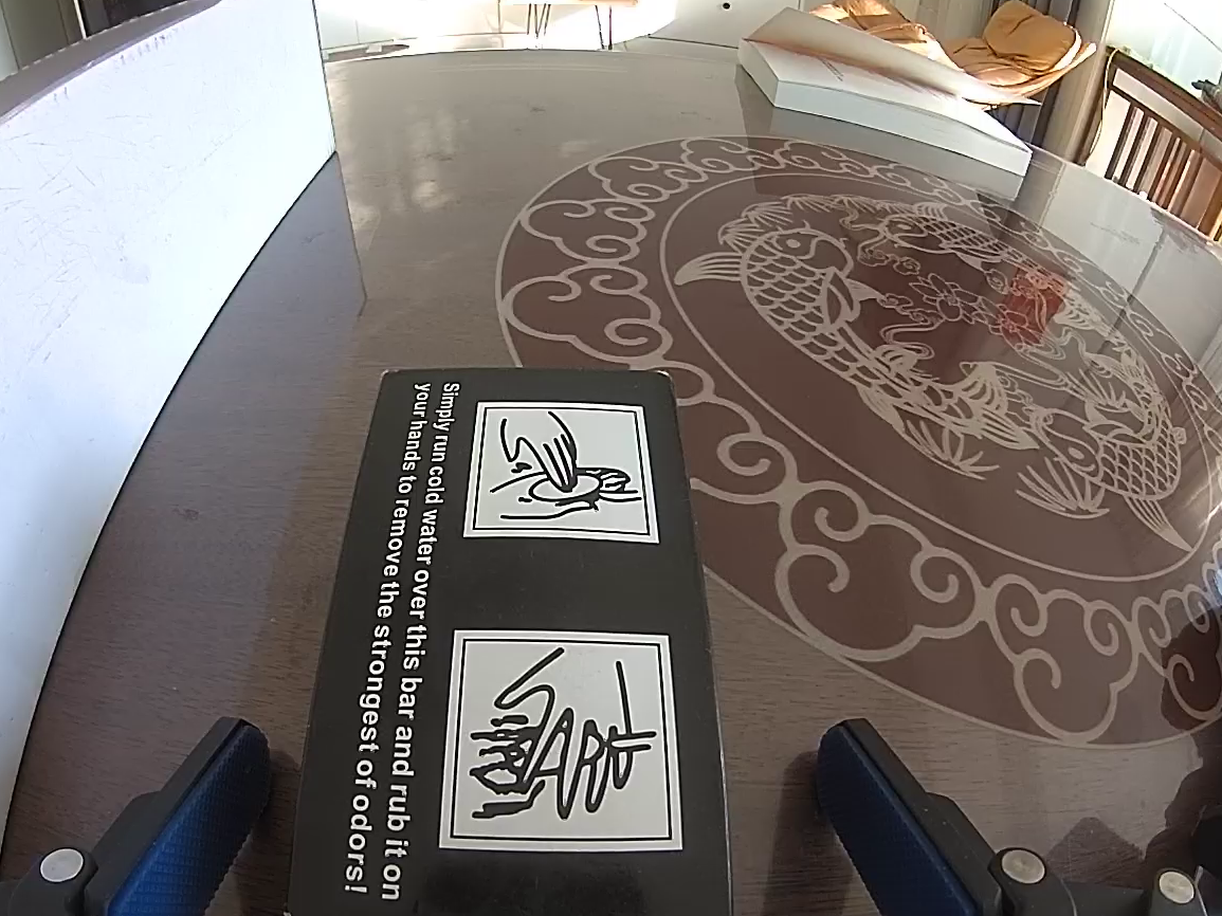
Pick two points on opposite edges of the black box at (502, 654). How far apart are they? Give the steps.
Actual span ~ 5.5 cm
Edges: (323, 647), (709, 663)
Apparent span = sqrt((709 - 323)**2 + (663 - 647)**2) = 386 px
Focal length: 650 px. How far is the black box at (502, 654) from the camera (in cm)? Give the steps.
Depth = focal length * actual span / apparent span = 650 * 5.5 / 386 = 9.3 cm
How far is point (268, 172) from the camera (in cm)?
21.4
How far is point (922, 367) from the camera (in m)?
0.179
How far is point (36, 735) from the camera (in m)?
0.112
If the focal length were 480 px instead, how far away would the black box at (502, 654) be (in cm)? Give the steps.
Depth = focal length * actual span / apparent span = 480 * 5.5 / 386 = 6.8 cm
